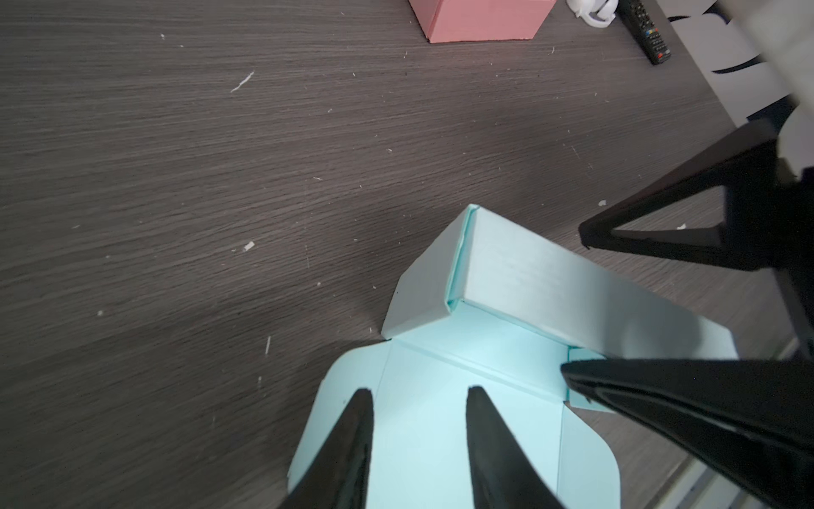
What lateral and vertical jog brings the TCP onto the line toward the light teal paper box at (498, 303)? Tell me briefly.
Approximately 0.028 metres right and 0.028 metres up.
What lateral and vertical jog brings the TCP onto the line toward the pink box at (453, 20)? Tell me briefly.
Approximately 0.037 metres right and 0.144 metres up.
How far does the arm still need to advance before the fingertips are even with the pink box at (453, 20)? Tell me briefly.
0.266 metres in the pointing direction.
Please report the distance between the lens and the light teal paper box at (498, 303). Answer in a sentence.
It's about 0.096 metres away.
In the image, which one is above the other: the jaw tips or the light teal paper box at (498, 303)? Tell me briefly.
The light teal paper box at (498, 303) appears above the jaw tips in the image.
